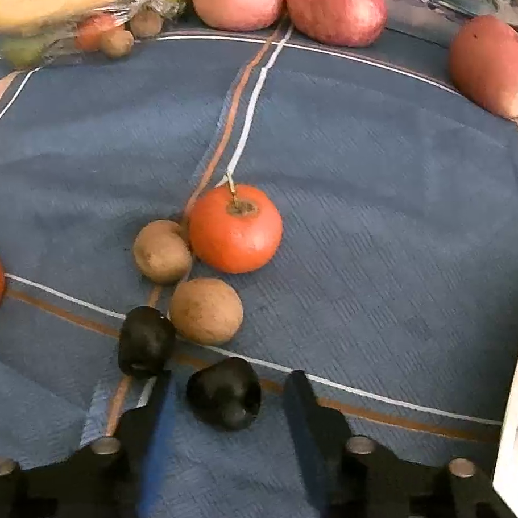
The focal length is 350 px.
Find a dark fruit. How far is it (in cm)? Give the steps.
Position in the image: (224, 391)
Edges: (194, 411), (259, 383)
Apparent span = √((259 - 194)² + (411 - 383)²) = 71 px
Real span ≈ 2.5 cm
Depth = focal length · real span / apparent span = 350 · 2.5 / 71 = 12.3 cm
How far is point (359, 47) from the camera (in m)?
0.21
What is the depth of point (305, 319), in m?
0.14
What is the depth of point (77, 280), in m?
0.15
